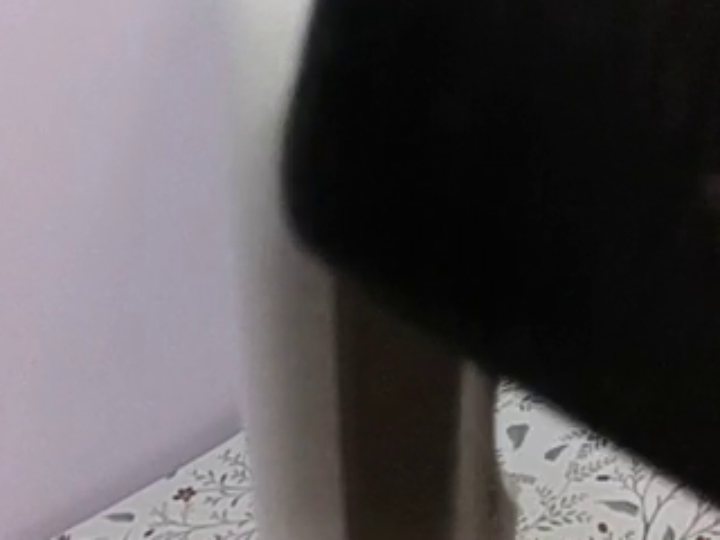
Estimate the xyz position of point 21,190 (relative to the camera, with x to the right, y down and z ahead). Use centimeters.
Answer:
(-24.9, -5.5, 52.6)

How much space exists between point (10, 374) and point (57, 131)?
7.40 inches

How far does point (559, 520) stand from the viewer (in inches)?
19.71

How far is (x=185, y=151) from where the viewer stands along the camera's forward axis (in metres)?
0.61

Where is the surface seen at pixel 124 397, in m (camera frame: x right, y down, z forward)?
(-0.194, 0.107, 0.612)

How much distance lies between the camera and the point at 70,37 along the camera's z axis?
52.6cm

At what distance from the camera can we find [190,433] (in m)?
0.66

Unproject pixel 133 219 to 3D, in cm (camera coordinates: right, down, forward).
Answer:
(-17.9, -3.8, 58.9)

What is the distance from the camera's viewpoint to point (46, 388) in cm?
56.7

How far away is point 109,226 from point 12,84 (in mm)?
134

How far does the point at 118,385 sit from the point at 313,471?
59.6cm

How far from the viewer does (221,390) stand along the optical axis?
670 mm

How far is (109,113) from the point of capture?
557 millimetres

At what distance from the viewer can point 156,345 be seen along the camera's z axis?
2.043 feet

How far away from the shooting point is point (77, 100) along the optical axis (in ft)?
1.77
